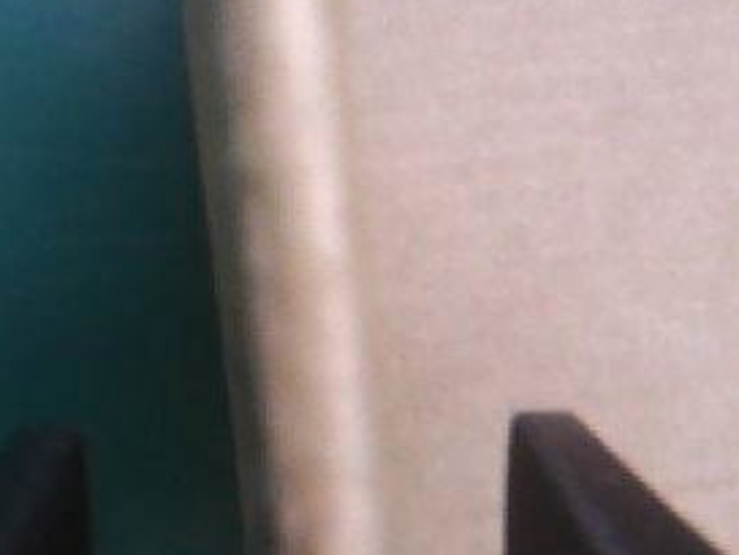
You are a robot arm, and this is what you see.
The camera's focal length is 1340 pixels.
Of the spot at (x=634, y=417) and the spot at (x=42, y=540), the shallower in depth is the spot at (x=42, y=540).
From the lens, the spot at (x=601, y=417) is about 17 centimetres away.
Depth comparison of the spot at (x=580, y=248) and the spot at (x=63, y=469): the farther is the spot at (x=580, y=248).
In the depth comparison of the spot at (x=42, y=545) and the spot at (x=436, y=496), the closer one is the spot at (x=42, y=545).
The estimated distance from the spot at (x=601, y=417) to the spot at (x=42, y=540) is 9 centimetres.
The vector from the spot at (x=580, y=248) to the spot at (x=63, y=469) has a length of 8 centimetres.
